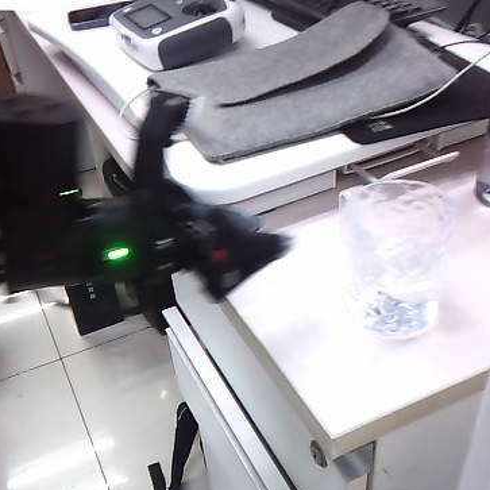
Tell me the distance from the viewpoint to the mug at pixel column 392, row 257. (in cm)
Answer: 43.4 cm.
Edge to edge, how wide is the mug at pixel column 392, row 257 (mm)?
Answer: 71 mm.
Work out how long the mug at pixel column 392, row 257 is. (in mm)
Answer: 124 mm.
